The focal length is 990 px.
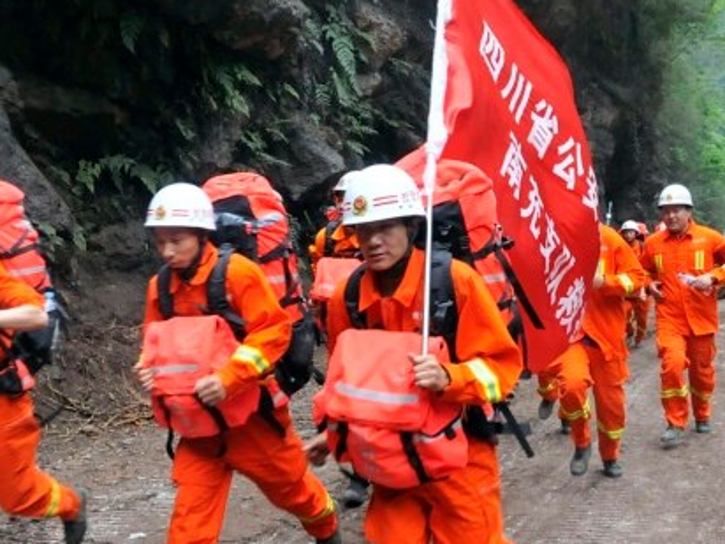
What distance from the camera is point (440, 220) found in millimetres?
4831

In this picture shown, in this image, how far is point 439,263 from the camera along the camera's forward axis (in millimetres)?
4262

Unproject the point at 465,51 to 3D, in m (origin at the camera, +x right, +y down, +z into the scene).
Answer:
(0.49, -1.04, 4.71)

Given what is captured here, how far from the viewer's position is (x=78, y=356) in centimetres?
1080

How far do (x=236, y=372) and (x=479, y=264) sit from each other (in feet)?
4.32

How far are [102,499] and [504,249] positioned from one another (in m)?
4.07

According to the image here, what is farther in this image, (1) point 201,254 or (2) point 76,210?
(2) point 76,210

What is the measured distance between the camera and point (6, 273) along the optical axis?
5367 mm

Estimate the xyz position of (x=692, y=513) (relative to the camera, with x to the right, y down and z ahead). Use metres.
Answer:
(2.33, 1.71, 6.98)

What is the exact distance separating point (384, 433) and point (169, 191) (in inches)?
78.5

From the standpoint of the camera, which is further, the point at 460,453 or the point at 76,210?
the point at 76,210

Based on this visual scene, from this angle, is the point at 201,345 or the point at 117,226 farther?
the point at 117,226

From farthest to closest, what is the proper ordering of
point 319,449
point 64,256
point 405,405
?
point 64,256, point 319,449, point 405,405

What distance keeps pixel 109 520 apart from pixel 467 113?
4070 millimetres

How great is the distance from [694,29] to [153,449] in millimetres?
26019

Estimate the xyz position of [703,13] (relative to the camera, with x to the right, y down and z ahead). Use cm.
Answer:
(1007, -765, 2936)

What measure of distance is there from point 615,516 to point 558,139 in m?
2.95

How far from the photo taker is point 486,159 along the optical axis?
500 centimetres

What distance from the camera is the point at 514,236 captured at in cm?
518

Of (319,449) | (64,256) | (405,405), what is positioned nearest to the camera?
(405,405)

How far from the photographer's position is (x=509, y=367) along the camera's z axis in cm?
430

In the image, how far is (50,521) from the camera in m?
6.89

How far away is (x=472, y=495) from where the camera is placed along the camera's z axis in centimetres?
430
